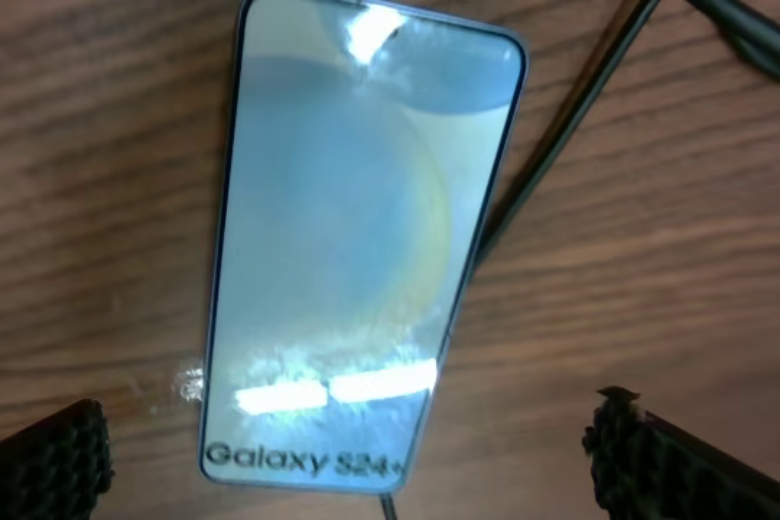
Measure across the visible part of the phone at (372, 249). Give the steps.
True size: about 7.5 cm
Edges: (219, 234), (472, 259)
Size in pixels = sqrt((472 - 219)^2 + (259 - 234)^2) = 254 px
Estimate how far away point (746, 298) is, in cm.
17.8
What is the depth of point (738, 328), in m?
0.184
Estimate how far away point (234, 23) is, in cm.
12.0
